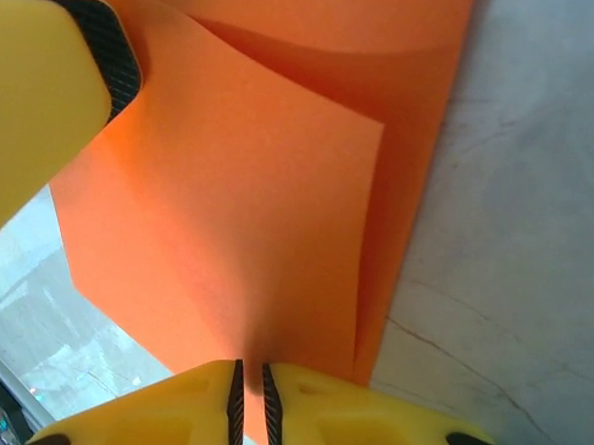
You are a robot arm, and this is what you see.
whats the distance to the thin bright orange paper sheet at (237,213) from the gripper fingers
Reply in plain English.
Measured from the fingertips, the thin bright orange paper sheet at (237,213) is 37 mm away.
